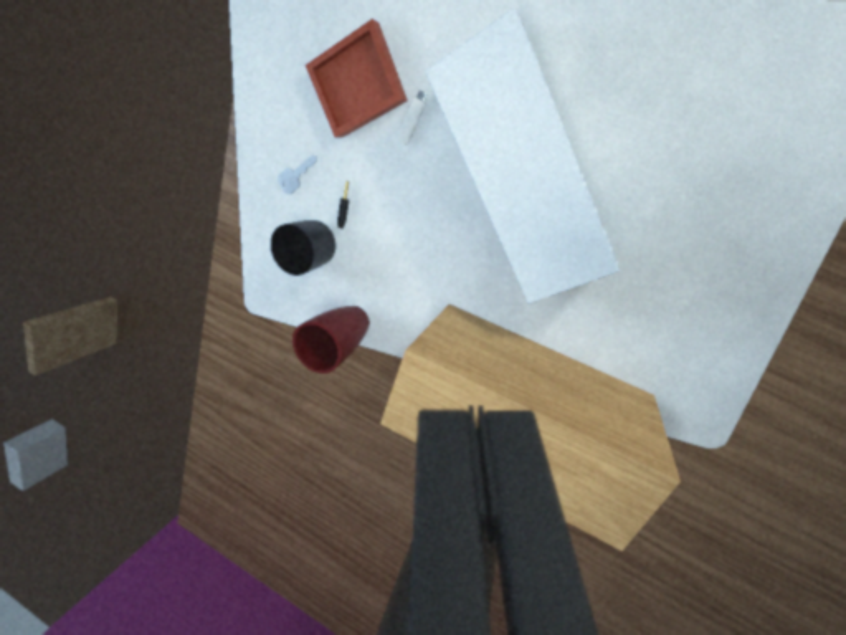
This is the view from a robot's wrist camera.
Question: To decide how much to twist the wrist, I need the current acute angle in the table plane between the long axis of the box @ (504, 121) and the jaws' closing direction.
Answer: 62 degrees

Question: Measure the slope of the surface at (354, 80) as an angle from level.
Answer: 0 degrees

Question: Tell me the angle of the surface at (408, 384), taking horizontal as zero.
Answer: 0 degrees

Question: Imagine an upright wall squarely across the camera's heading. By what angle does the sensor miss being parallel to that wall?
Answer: 61 degrees

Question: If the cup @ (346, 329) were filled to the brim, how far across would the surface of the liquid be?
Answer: 5 centimeters

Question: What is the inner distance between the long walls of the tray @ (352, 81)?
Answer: 5 centimeters

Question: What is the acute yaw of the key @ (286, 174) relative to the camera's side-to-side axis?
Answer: 33 degrees

